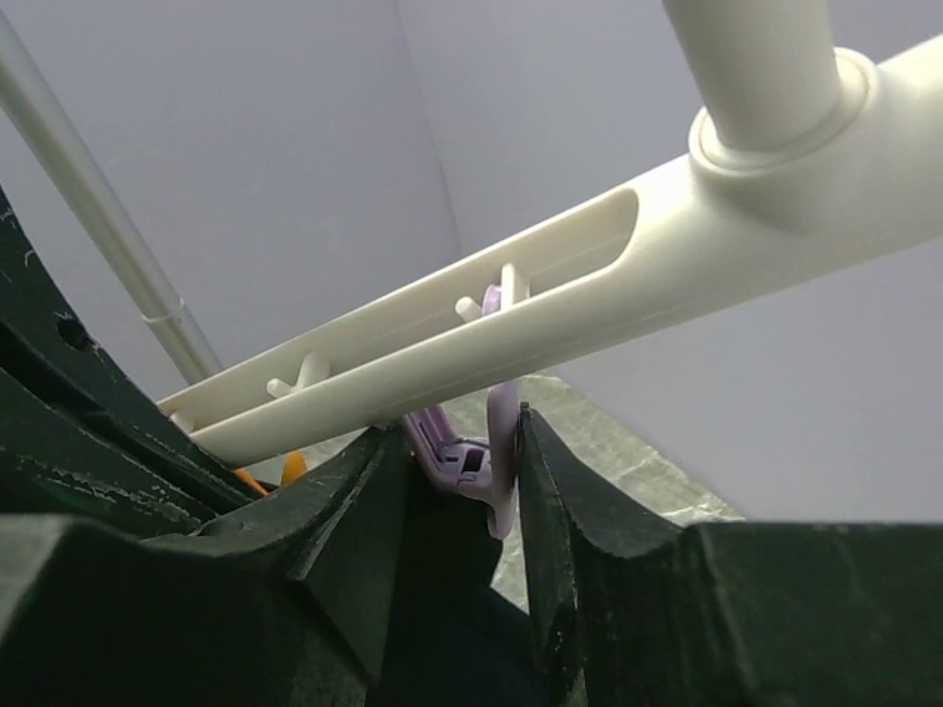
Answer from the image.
The lilac clip at 466,467 lies roughly 1.1 cm from the fingertips.
